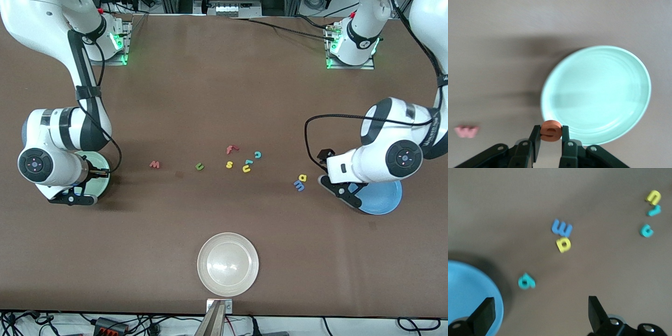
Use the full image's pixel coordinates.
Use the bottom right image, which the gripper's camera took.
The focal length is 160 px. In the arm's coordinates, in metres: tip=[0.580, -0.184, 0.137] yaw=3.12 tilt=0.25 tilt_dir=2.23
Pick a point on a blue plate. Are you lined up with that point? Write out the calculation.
Blue plate: pixel (449, 290)
Spot straight below the gripper: (534, 251)
Gap right in the image: about -0.163 m
Gap up in the image: about -0.064 m
Image right, in the arm's axes = (cos(yaw), sin(yaw)) = (cos(3.12), sin(3.12)) = (-1.000, 0.022)
Image up, in the arm's axes = (-sin(yaw), cos(yaw)) = (-0.022, -1.000)
Move = gap right * image right + gap up * image up = -0.163 * (-1.000, 0.022) + (-0.064) * (-0.022, -1.000) = (0.164, 0.060) m
New position = tip + move = (0.580, -0.184) + (0.164, 0.060) = (0.744, -0.124) m
Length of the move = sqrt(0.164^2 + 0.060^2) = 0.175 m
Lined up (within 0.02 m)? 0.175 >= 0.02, so no
